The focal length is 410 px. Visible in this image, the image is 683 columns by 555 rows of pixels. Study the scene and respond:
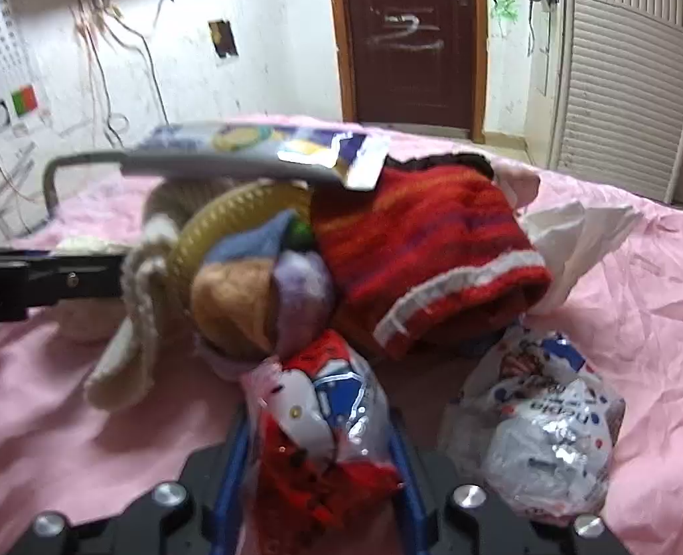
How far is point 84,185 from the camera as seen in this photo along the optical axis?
0.98 m

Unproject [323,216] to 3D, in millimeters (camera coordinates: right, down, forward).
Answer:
(-6, -22, 146)

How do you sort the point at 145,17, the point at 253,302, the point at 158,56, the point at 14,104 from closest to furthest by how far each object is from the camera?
1. the point at 253,302
2. the point at 14,104
3. the point at 145,17
4. the point at 158,56

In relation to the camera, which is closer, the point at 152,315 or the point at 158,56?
the point at 152,315

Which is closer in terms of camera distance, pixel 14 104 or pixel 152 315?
pixel 152 315

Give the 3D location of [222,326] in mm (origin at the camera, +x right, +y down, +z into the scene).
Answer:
(-37, 15, 123)

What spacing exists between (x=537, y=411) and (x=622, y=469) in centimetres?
4.5

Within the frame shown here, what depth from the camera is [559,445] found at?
3.75 inches

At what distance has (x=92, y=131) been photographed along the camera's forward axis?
98.3 centimetres

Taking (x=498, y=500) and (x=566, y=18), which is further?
(x=566, y=18)

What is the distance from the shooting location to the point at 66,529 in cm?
5.4

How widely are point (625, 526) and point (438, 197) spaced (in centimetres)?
12.2

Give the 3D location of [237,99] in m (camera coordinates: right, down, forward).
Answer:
(-0.484, -0.866, 1.796)

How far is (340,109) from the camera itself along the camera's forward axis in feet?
8.31

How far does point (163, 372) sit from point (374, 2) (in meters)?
2.57

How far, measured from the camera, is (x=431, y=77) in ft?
7.44

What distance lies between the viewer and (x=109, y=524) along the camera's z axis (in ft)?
0.20

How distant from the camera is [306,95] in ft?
8.21

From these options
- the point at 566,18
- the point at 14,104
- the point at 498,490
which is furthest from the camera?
the point at 566,18

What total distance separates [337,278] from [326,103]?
264.9 centimetres

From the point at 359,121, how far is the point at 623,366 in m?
2.67

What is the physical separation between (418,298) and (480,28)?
2.48m

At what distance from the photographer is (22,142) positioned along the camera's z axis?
75.0 centimetres
